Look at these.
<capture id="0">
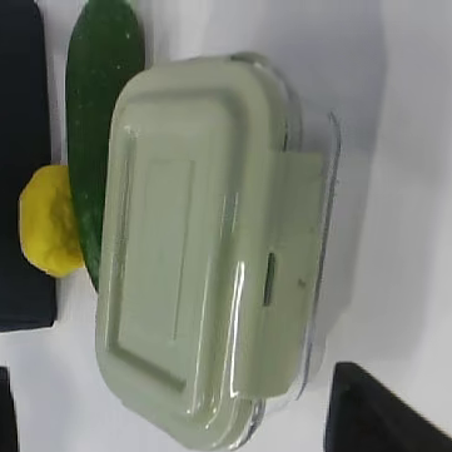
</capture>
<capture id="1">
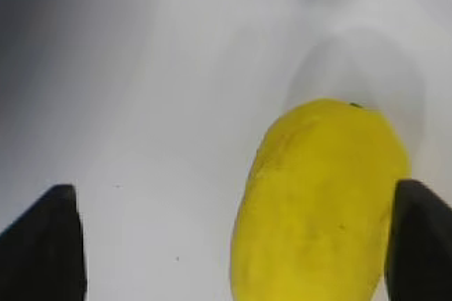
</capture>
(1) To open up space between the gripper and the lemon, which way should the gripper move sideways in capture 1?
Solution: left
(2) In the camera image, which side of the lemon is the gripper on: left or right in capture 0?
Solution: right
